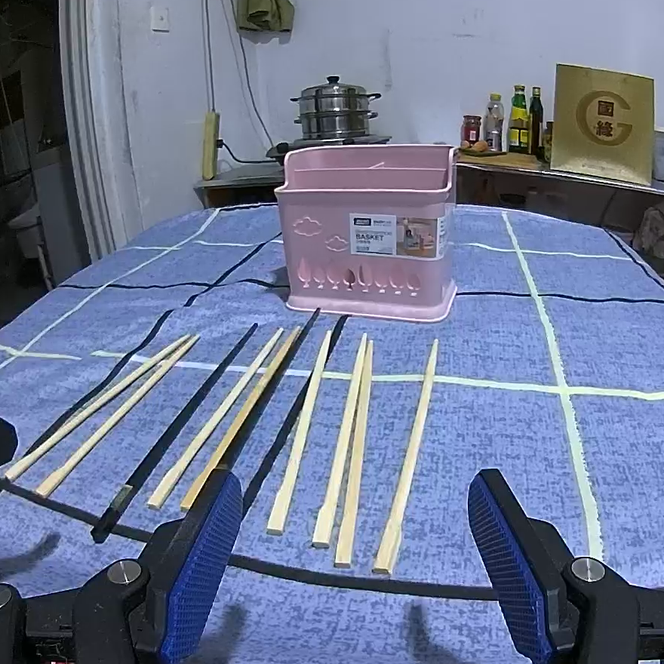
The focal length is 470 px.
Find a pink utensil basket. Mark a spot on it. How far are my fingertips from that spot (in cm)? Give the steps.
Where the fingertips would meet: at (355, 490), depth ≈ 12.9 cm
Pink utensil basket: at (364, 215), depth ≈ 35.7 cm
Forward = object depth − fingertip depth = 35.7 − 12.9 = 22.8 cm
Right of the fingertips ≈ 0.9 cm
Down from the fingertips ≈ -15.3 cm
Total distance = √(forward² + right² + down²) = √(22.8² + 0.9² + (-15.3)²) = 27.5 cm
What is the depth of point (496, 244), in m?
0.558
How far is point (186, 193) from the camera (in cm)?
140.6
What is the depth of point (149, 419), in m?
0.286
